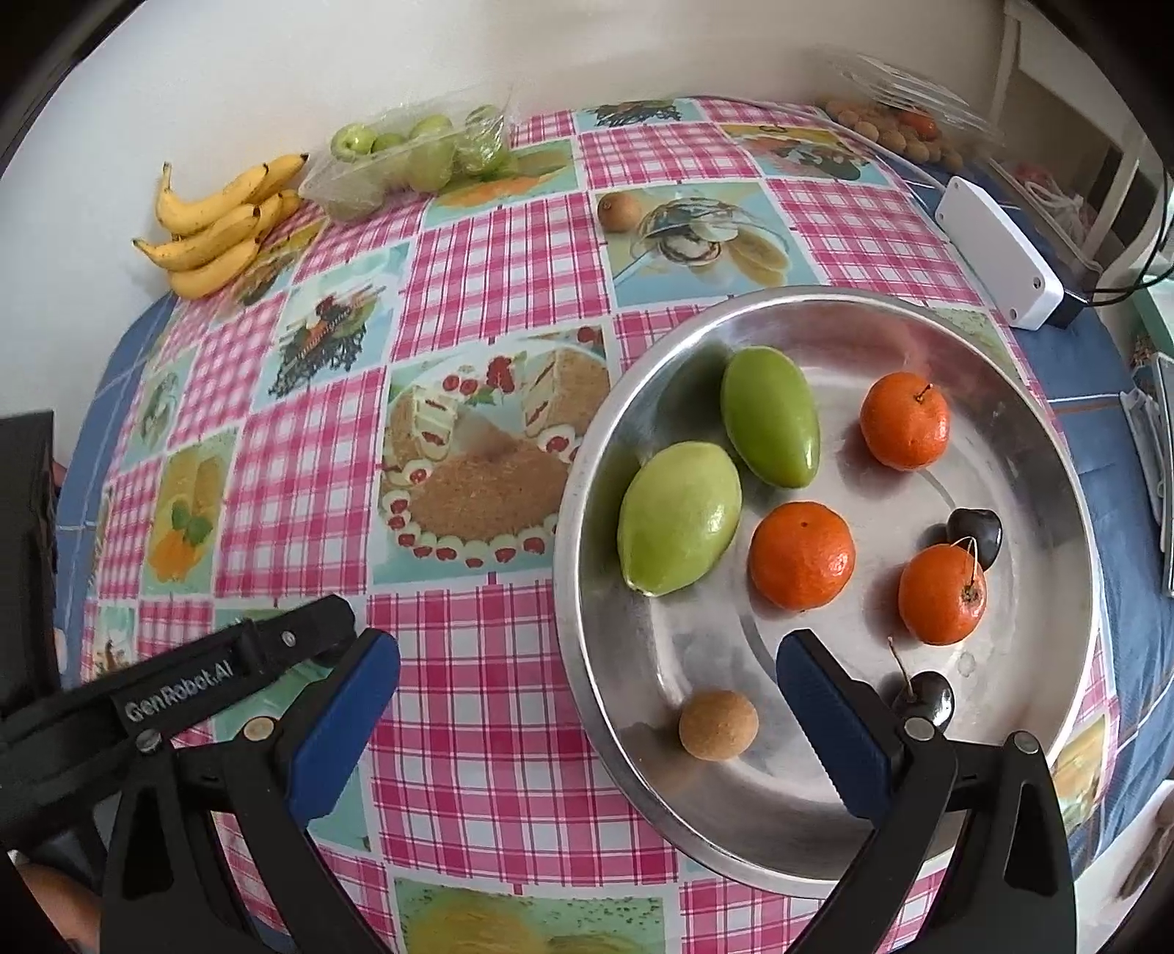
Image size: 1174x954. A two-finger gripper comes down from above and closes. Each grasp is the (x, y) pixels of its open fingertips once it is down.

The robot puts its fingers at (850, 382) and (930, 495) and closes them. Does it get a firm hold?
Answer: Yes

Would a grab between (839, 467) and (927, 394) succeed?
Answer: Yes

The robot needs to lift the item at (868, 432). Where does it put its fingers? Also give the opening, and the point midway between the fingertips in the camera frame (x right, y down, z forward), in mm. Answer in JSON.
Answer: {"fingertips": [[844, 385], [941, 489]], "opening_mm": 62, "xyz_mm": [130, -28, 154]}

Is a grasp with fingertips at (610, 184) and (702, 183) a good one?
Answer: No

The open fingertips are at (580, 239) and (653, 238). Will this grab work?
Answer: No

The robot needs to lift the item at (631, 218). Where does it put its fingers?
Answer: [[577, 228], [663, 216]]

